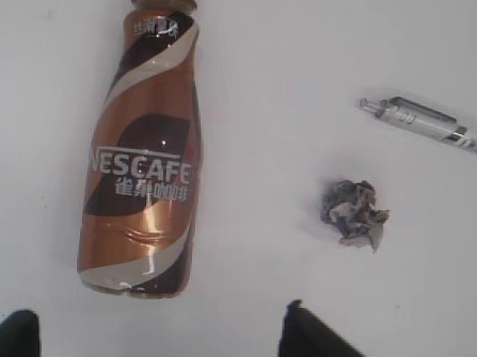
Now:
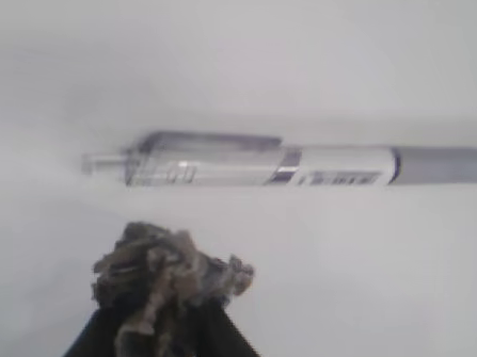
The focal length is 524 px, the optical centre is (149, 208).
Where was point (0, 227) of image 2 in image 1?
[308, 120]
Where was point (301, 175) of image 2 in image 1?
[464, 139]
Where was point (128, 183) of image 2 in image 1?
[378, 117]
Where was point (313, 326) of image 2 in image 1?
[443, 232]
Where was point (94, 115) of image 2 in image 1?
[369, 80]
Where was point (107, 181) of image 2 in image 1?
[364, 114]
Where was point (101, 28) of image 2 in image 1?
[386, 41]
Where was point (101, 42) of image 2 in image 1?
[384, 47]
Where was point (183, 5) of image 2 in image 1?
[426, 42]
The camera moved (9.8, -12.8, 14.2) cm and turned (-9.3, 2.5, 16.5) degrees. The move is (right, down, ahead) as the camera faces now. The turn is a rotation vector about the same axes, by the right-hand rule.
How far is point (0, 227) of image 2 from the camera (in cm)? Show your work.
Match in image 1: (308, 120)
Lens distortion: small
Corrected for the turn = (308, 120) rotated by (9.3, -2.5, -16.5) degrees = (246, -9)
Shift in x = 246 − 0 = 246 px
Pixels from centre = 246 − 149 = 97 px
Depth = (focal length × move right − pixels from centre × move ahead) ÷ shift = (524 × 9.8 − 97 × 14.2) ÷ 246 = (5135.2 − 1377.4) ÷ 246 = 3757.8 ÷ 246 = 15.3 cm
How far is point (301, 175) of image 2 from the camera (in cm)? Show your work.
Match in image 1: (464, 139)
Lens distortion: small
Corrected for the turn = (464, 139) rotated by (9.3, -2.5, -16.5) degrees = (403, -33)
Shift in y = -33 − 175 = -208 px
Pixels from centre = -33 − 208 = -241 px
Depth = (focal length × move down − pixels from centre × move ahead) ÷ shift = (524 × (-12.8) − (-241) × 14.2) ÷ (-208) = (-6707.2 − (-3422.2)) ÷ (-208) = -3285 ÷ (-208) = 15.8 cm
